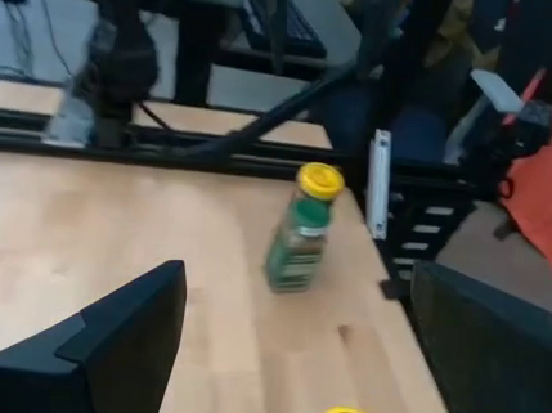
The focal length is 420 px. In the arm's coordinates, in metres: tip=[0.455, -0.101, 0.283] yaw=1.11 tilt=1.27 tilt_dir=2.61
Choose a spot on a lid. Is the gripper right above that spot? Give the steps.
Lid: at (321, 178)
Going straight down, the gripper lands: below the image
Offset right in the image ~ 0.093 m
Offset up in the image ~ 0.319 m
Image right, in the arm's axes = (cos(yaw), sin(yaw)) = (cos(1.11), sin(1.11)) = (0.445, 0.896)
Image up, in the arm's axes = (-sin(yaw), cos(yaw)) = (-0.896, 0.445)
Move = offset right * image right + offset up * image up = 0.093 * (0.445, 0.896) + 0.319 * (-0.896, 0.445) = (-0.244, 0.225) m
New position = tip + move = (0.455, -0.101) + (-0.244, 0.225) = (0.211, 0.124) m
Distance to move = sqrt((-0.244)**2 + 0.225**2) = 0.332 m
Lined up (within 0.02 m)? 0.332 >= 0.02, so no
